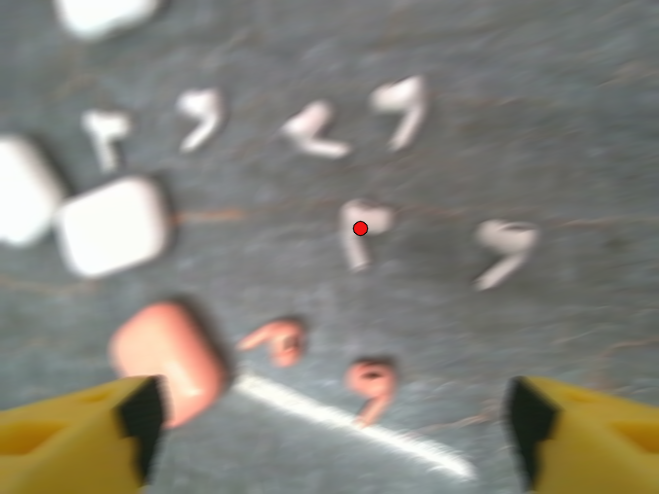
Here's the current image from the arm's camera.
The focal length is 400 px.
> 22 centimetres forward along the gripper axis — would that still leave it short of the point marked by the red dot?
Nope.
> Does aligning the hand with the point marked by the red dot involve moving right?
Yep.
